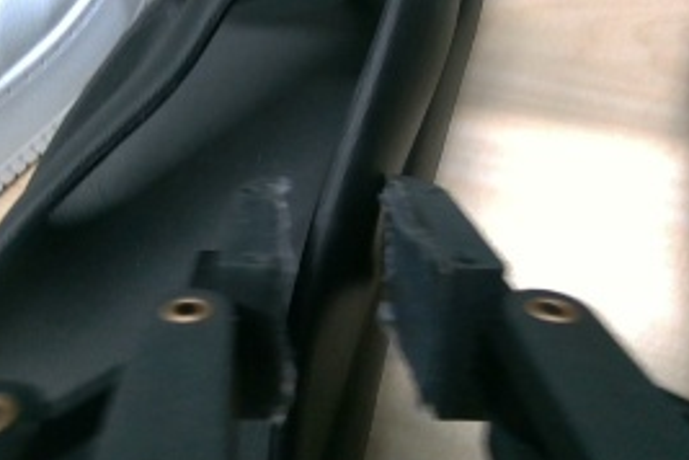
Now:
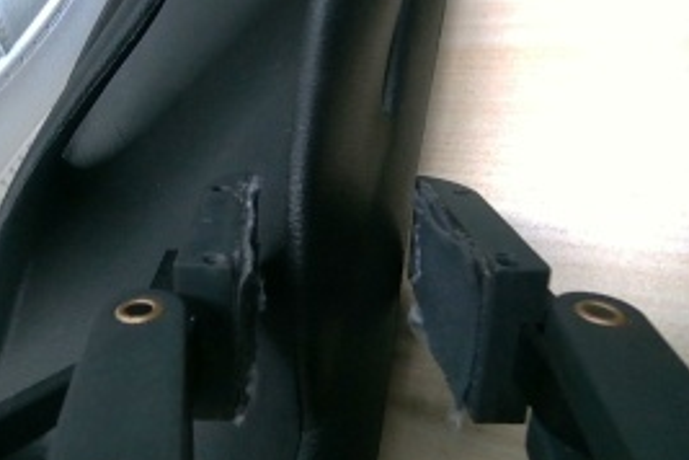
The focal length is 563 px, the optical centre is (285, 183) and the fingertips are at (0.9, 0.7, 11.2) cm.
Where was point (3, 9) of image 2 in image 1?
[1, 38]
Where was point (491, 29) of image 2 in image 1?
[482, 166]
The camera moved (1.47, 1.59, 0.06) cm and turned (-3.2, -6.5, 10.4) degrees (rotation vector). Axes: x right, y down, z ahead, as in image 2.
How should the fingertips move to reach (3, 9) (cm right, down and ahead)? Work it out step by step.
In image 1: (1, 38)
Lens distortion: small
Corrected for the turn = (1, 38) rotated by (3.2, 6.5, -10.4) degrees = (51, 59)
Parallax in y = 59 - 9 = 50 px
Pixels from centre = 59 - 183 = -124 px
Depth = (focal length × move down - pixels from centre × move ahead) / parallax = (563 × 1.59 - (-124) × 0.06) / 50 = (895.17 - (-7.44)) / 50 = 902.61 / 50 = 18.1 cm
Right of the camera = (x - centre x) × depth / focal length = (3 - 285) × 18.1 / 563 = -9.1 cm
Down from the camera = (y - centre y) × depth / focal length = (9 - 183) × 18.1 / 563 = -5.6 cm
Offset = (right, down, depth) - fingertips = (-9.1, -5.6, 18.1) - (0.9, 0.7, 11.2) = (-10.0, -6.3, 6.9) cm
Between the fingers? no
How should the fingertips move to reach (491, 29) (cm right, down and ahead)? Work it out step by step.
In image 1: (482, 166)
Lens distortion: small
Corrected for the turn = (482, 166) rotated by (3.2, 6.5, -10.4) degrees = (548, 90)
Parallax in y = 90 - 29 = 61 px
Pixels from centre = 90 - 183 = -93 px
Depth = (focal length × move down - pixels from centre × move ahead) / parallax = (563 × 1.59 - (-93) × 0.06) / 61 = (895.17 - (-5.58)) / 61 = 900.75 / 61 = 14.8 cm
Right of the camera = (x - centre x) × depth / focal length = (491 - 285) × 14.8 / 563 = 5.4 cm
Down from the camera = (y - centre y) × depth / focal length = (29 - 183) × 14.8 / 563 = -4.0 cm
Offset = (right, down, depth) - fingertips = (5.4, -4.0, 14.8) - (0.9, 0.7, 11.2) = (4.5, -4.7, 3.6) cm
Between the fingers? no
